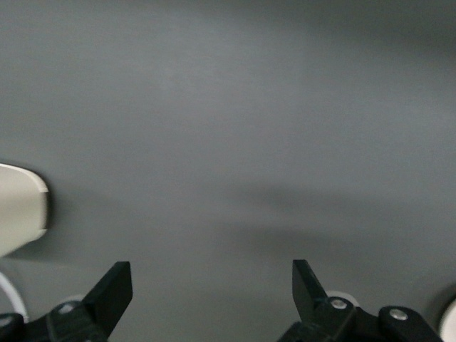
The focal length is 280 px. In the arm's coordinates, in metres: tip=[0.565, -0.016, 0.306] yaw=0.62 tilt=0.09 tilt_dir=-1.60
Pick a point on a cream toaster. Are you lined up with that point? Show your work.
Cream toaster: pixel (21, 217)
Going straight down, the gripper lands at: (234, 181)
Gap right in the image: about -0.331 m
Gap up in the image: about -0.042 m
Image right, in the arm's axes = (cos(yaw), sin(yaw)) = (cos(0.62), sin(0.62)) = (0.814, 0.581)
Image up, in the arm's axes = (-sin(yaw), cos(yaw)) = (-0.581, 0.814)
Move = gap right * image right + gap up * image up = -0.331 * (0.814, 0.581) + (-0.042) * (-0.581, 0.814) = (-0.245, -0.226) m
New position = tip + move = (0.565, -0.016) + (-0.245, -0.226) = (0.320, -0.242) m
Distance to move = sqrt((-0.245)^2 + (-0.226)^2) = 0.333 m
Lined up (within 0.02 m)? 0.333 >= 0.02, so no
